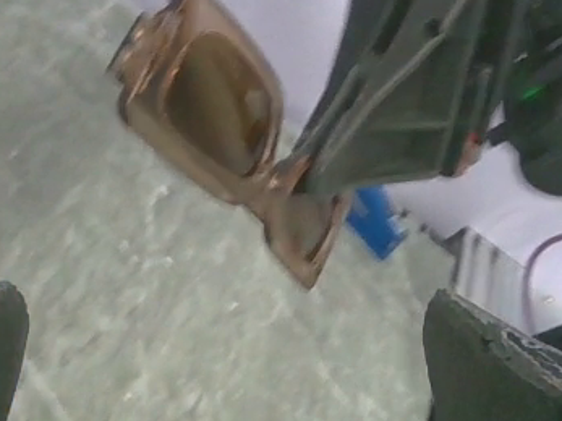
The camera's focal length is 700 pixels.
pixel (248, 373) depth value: 57 centimeters
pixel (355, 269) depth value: 72 centimeters
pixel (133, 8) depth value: 77 centimeters
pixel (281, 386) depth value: 58 centimeters
